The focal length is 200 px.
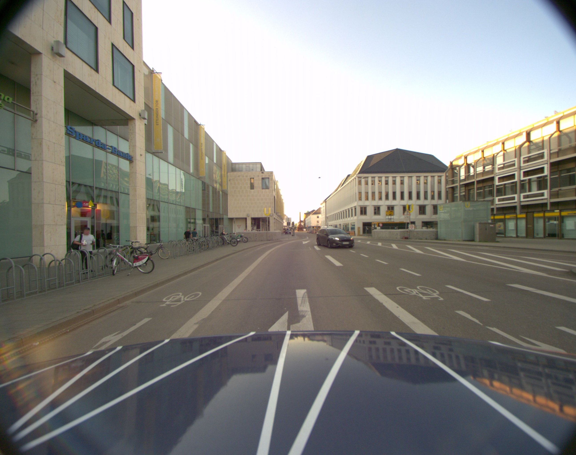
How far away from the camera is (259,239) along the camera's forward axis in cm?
2627

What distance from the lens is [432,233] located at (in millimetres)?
24076

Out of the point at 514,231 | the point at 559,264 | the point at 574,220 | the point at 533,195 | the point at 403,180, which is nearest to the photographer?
the point at 559,264

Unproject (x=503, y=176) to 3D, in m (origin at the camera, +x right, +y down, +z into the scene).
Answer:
(27.23, -6.72, 25.73)

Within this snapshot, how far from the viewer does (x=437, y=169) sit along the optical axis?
4390cm

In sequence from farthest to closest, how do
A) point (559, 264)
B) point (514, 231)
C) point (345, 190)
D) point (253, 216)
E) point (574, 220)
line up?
point (345, 190) → point (253, 216) → point (514, 231) → point (574, 220) → point (559, 264)

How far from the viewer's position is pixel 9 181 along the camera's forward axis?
32.5 ft

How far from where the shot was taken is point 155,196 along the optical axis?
66.9ft

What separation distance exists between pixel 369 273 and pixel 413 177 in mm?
45457

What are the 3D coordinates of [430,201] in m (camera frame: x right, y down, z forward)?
(30.08, -6.10, 43.20)

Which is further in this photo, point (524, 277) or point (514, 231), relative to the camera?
point (514, 231)

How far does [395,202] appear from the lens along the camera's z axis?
142ft

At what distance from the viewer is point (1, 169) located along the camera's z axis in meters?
9.62

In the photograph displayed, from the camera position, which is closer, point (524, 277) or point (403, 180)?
point (524, 277)

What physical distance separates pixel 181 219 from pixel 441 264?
26.0 m

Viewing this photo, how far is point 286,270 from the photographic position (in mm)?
7830

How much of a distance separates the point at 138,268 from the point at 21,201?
965cm

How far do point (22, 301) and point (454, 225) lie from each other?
31.3 meters

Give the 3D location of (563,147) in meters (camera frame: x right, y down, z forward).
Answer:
(26.67, -7.98, 19.66)

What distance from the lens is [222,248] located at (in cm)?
1801

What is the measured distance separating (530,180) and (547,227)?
583cm

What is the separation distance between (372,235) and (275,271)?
35073mm

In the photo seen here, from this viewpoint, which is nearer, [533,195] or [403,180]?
[533,195]
